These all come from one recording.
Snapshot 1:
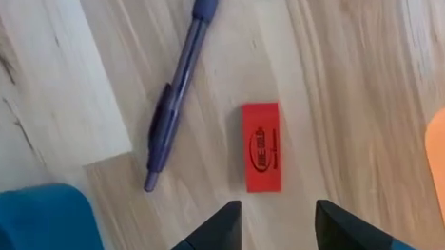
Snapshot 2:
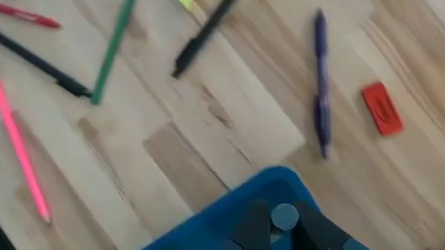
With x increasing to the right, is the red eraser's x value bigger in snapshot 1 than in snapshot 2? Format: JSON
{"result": "no"}
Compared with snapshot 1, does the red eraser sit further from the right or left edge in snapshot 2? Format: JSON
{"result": "left"}
